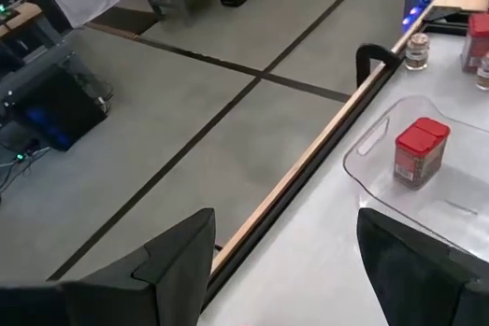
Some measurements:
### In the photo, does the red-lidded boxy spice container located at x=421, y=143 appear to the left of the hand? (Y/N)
N.

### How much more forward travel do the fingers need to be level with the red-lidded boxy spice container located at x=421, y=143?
30.2 cm.

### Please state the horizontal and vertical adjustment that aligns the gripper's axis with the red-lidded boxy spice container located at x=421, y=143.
Right: 20.5 cm, then down: 4.9 cm.

